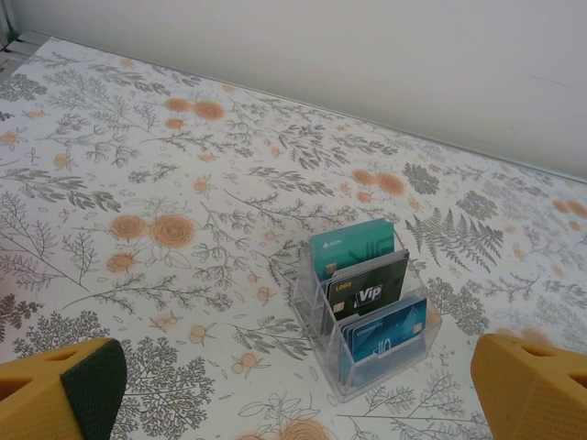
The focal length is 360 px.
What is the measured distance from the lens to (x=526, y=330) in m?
0.400

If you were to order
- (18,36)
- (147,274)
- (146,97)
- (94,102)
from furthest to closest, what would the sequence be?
(18,36) > (146,97) > (94,102) > (147,274)

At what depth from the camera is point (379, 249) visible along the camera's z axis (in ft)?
1.101

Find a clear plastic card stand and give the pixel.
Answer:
[307, 295]

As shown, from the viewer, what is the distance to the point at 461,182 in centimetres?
54.5

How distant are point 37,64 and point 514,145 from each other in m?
0.767

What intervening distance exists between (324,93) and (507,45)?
0.915ft

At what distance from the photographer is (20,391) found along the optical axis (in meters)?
0.066

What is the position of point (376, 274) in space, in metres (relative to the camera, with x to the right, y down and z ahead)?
(0.075, 0.047, 0.310)

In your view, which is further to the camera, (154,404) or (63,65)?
(63,65)

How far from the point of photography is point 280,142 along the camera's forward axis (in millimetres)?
481

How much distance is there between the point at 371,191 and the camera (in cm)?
47.2

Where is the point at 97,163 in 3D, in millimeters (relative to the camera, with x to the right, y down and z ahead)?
(-201, -59, 376)

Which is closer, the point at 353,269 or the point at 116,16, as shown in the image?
the point at 353,269

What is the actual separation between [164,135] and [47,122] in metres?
0.122

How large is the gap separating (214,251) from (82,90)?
0.276m

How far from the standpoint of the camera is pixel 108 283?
0.303 m

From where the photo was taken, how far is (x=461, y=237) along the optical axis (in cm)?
46.6
